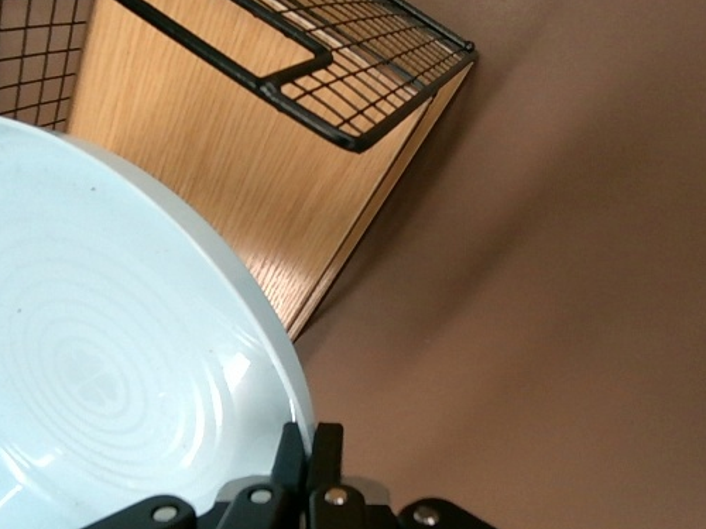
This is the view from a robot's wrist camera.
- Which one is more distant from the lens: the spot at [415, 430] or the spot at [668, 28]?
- the spot at [415, 430]
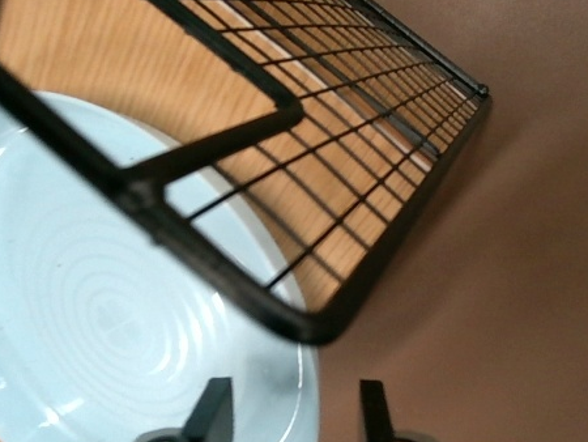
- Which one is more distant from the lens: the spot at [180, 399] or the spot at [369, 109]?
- the spot at [180, 399]
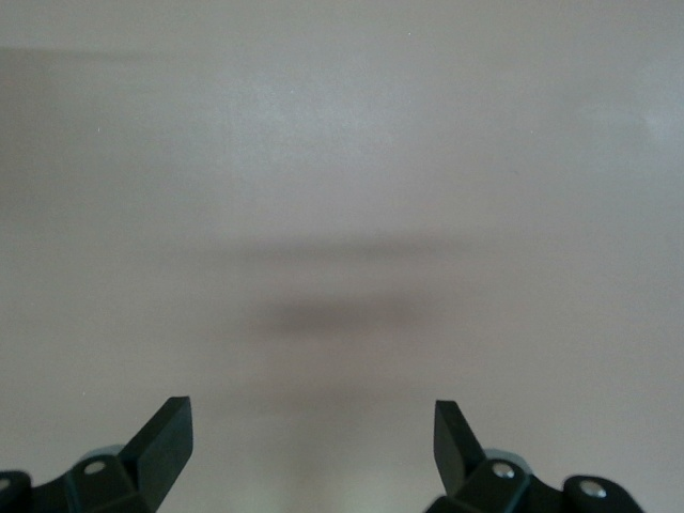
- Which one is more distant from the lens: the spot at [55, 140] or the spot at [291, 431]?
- the spot at [291, 431]
